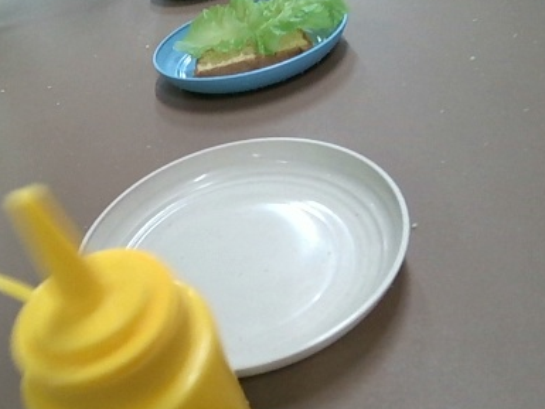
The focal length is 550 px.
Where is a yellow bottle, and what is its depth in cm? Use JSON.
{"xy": [133, 391], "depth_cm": 10.4}
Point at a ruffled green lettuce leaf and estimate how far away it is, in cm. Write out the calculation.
Location: (244, 23)
Edges: (192, 24), (342, 18)
Size in the image = sqrt((342 - 192)**2 + (24 - 18)**2) = 150 px
Physical size ~ 15.0 cm
Depth = focal length * physical size / size in the image = 550 * 15.0 / 150 = 55.0 cm
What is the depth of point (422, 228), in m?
0.32
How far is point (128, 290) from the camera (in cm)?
11.0
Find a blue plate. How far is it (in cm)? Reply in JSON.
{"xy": [174, 62], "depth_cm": 56.5}
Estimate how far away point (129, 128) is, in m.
0.52
